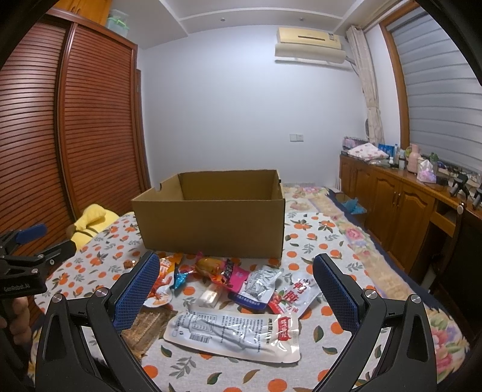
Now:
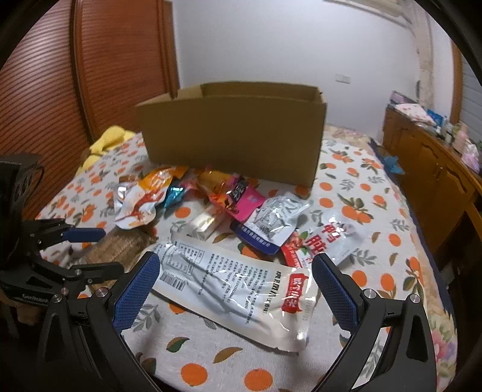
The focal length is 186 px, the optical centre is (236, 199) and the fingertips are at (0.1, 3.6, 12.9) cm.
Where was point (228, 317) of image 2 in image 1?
[245, 352]
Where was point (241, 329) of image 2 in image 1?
[255, 357]
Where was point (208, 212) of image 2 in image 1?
[211, 288]
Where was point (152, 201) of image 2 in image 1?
[164, 284]
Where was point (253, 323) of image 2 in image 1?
[262, 351]
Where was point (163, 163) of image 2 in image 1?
[157, 249]
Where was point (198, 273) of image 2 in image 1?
[217, 329]
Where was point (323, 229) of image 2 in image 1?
[293, 286]
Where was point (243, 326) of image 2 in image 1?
[256, 355]
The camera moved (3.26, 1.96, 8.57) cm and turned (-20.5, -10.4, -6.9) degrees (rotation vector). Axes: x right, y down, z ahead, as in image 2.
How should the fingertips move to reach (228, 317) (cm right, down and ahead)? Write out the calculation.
In image 1: (245, 352)
Lens distortion: too large to triangulate
Depth by eye ≈ 12.1 cm
Right of the camera ≈ -0.6 cm
Down from the camera ≈ 9.0 cm
Offset = (right, down, depth) − fingertips = (-0.6, 9.0, 12.1) − (0.1, 3.6, 12.9) = (-0.7, 5.4, -0.8) cm
Between the fingers? no
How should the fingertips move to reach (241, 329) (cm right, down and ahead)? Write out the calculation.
In image 1: (255, 357)
Lens distortion: too large to triangulate
Depth by eye ≈ 11.5 cm
Right of the camera ≈ 0.4 cm
Down from the camera ≈ 9.7 cm
Offset = (right, down, depth) − fingertips = (0.4, 9.7, 11.5) − (0.1, 3.6, 12.9) = (0.3, 6.1, -1.4) cm
Between the fingers? no
